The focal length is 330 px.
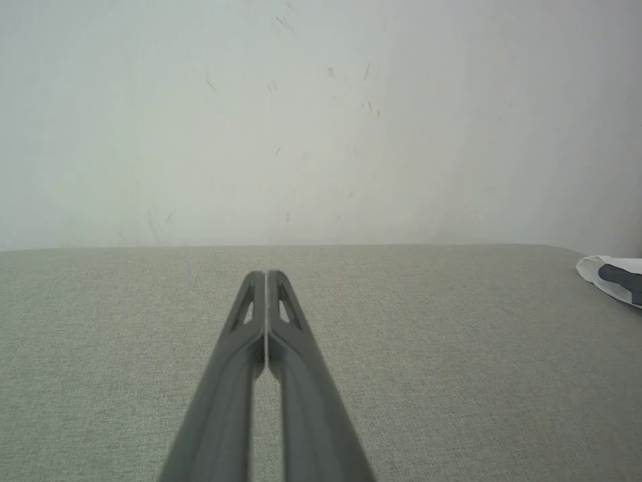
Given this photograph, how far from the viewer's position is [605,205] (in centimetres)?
86.8

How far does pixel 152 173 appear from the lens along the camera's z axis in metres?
0.55

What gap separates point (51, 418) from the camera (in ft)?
0.68

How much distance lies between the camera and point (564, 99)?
0.70m

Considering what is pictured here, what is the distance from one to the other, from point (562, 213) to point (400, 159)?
460 millimetres

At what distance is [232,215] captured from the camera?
62.7cm

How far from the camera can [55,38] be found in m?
0.42

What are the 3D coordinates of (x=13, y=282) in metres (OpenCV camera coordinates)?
(-0.364, 0.051, 0.343)

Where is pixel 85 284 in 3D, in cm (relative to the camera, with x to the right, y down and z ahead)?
(-27.2, 5.2, 35.1)

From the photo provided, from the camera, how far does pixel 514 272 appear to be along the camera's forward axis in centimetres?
51.1

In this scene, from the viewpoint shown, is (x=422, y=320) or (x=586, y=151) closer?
(x=422, y=320)

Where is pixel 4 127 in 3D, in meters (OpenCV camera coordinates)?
(-0.506, -0.182, 0.453)

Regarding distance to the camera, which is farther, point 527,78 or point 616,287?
point 527,78

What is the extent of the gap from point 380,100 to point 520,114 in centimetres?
30.1

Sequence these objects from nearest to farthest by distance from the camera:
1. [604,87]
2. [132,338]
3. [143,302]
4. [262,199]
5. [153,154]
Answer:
[132,338] → [143,302] → [153,154] → [262,199] → [604,87]

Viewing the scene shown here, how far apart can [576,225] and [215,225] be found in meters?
0.86

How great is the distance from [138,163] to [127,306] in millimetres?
320

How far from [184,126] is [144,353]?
40.0 cm

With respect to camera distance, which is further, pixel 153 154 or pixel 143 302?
pixel 153 154

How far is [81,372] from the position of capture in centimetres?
24.1

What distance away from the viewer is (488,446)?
248 mm

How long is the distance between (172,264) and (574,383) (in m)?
0.44

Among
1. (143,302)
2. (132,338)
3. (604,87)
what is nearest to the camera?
(132,338)
